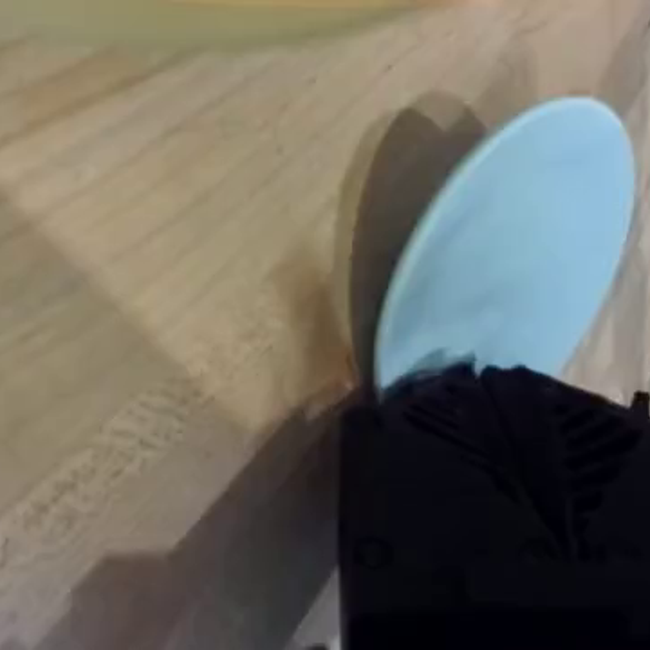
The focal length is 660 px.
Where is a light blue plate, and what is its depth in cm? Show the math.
Pixel: (513, 253)
Edge pixels: (461, 361), (592, 99)
Size in pixels = √((592 − 461)² + (361 − 99)²) = 293 px
Physical size ≈ 7.9 cm
Depth = focal length × physical size / size in pixels = 660 × 7.9 / 293 = 17.8 cm
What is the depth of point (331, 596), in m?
0.18
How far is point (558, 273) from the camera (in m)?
0.20
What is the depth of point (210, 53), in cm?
12.1
